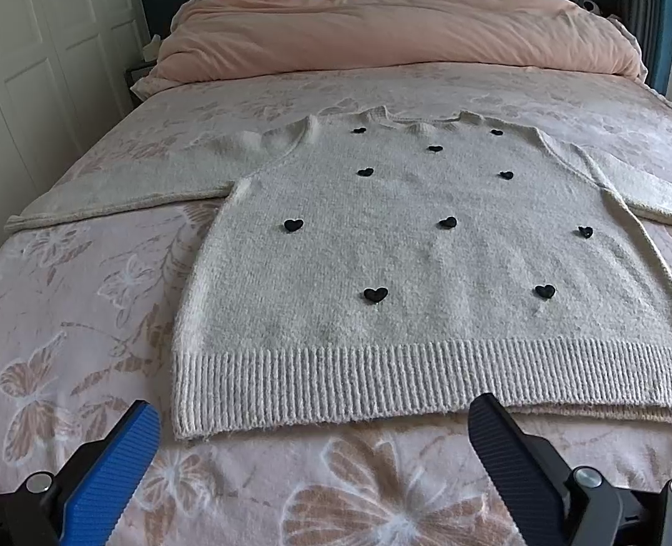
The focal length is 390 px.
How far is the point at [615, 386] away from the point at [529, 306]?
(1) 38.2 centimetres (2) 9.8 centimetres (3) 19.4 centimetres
2
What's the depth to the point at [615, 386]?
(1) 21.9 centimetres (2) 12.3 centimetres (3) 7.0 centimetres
1
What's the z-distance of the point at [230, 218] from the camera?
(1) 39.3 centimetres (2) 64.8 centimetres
1
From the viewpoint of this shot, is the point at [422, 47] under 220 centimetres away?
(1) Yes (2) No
1
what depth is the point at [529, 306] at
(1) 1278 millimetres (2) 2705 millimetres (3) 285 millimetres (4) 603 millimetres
3
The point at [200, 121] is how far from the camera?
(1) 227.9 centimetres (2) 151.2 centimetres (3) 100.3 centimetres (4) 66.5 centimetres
4
